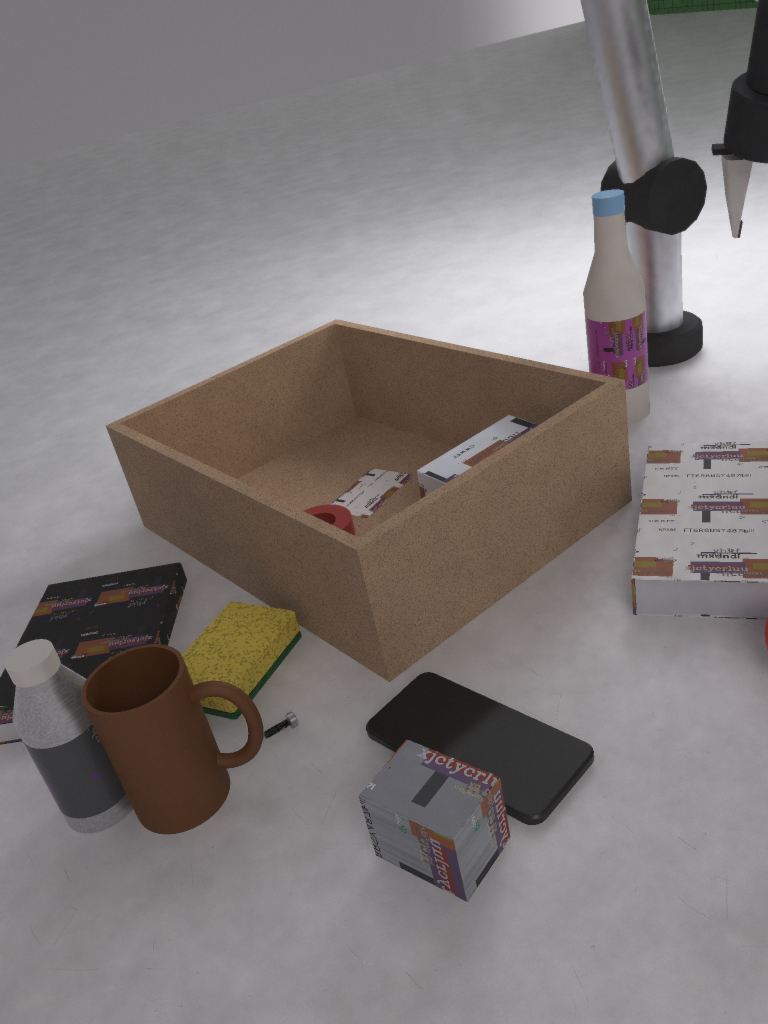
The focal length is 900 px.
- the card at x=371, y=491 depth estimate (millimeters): 921
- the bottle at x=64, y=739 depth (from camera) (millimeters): 561
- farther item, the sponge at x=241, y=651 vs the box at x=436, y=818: sponge
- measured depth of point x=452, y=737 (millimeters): 602
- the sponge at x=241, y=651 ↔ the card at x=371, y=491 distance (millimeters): 278
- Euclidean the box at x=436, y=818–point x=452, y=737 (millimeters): 114
